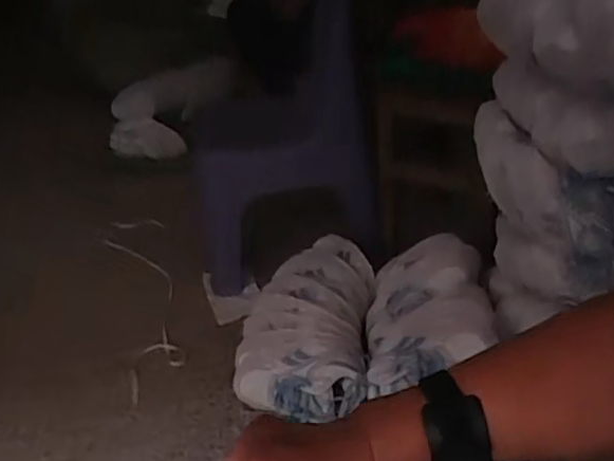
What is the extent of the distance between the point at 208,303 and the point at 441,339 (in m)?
0.554

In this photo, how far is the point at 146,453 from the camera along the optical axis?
1100 mm

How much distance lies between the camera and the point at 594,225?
887mm

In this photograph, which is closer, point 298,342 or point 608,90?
point 608,90

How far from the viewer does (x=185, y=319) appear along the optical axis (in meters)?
1.332

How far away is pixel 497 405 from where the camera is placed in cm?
40.7

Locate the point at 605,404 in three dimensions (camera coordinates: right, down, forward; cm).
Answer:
(17.1, 10.0, 38.0)

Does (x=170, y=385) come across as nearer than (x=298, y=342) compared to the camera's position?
No

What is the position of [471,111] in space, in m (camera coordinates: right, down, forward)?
(0.258, -0.186, 1.032)

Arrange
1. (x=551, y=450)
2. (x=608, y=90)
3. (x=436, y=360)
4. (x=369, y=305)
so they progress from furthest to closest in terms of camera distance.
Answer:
(x=369, y=305) > (x=436, y=360) > (x=608, y=90) > (x=551, y=450)

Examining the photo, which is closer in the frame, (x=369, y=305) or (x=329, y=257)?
(x=369, y=305)

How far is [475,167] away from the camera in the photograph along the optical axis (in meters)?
1.109

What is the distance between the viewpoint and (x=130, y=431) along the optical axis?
1140mm

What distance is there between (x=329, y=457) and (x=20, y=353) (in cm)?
117.0

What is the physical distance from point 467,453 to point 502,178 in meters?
0.626

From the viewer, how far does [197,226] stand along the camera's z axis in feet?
4.430

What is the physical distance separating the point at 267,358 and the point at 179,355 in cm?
26.3

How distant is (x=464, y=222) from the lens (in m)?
1.209

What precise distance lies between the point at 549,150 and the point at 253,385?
23.26 inches

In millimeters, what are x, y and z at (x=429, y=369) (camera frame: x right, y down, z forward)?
(186, 211, 1004)

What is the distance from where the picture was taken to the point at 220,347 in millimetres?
1270

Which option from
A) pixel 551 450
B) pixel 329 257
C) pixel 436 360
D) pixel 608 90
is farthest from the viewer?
pixel 329 257

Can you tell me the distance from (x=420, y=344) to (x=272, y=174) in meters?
0.458
